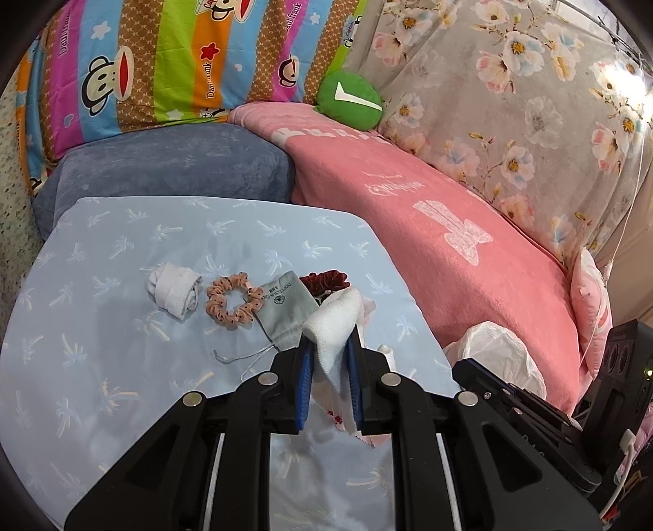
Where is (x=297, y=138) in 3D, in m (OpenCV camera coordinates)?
(-0.109, -0.407, 0.715)

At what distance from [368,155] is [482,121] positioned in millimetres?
563

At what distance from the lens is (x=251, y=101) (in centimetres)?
84.6

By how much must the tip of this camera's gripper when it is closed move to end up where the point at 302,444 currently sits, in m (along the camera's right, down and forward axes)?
(-0.029, 0.139, 0.071)

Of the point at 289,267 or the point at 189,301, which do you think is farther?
the point at 289,267

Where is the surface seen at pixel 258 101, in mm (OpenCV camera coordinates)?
(-316, -705, 871)

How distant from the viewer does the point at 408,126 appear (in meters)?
1.051

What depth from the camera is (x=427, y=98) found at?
909mm

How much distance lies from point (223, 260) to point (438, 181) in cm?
81.5

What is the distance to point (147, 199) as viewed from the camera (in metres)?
0.371

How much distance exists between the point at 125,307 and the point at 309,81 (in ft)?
3.897

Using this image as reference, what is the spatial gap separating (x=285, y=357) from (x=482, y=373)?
0.143m

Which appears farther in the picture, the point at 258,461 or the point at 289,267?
the point at 289,267

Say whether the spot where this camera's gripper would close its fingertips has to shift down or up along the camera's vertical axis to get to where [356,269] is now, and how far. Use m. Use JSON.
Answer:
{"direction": "up", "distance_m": 0.031}

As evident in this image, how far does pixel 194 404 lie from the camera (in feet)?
0.198

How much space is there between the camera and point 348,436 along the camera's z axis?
22.1cm

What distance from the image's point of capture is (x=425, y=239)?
0.516 m

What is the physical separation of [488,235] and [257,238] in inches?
26.34

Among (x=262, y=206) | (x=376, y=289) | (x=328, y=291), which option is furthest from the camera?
(x=262, y=206)

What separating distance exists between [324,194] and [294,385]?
645 millimetres

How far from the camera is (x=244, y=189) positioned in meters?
0.670

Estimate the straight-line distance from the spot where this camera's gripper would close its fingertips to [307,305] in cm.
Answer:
17.3

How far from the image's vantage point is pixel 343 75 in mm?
1001

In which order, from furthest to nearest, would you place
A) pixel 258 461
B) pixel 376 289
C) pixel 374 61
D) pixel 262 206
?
1. pixel 374 61
2. pixel 262 206
3. pixel 376 289
4. pixel 258 461

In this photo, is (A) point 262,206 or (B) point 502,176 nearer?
(A) point 262,206

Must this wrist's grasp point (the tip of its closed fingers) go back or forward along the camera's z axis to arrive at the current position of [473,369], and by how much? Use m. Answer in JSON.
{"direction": "forward", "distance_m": 0.022}

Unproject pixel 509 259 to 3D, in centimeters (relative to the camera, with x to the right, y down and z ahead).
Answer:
(52.2, -2.4, 60.8)
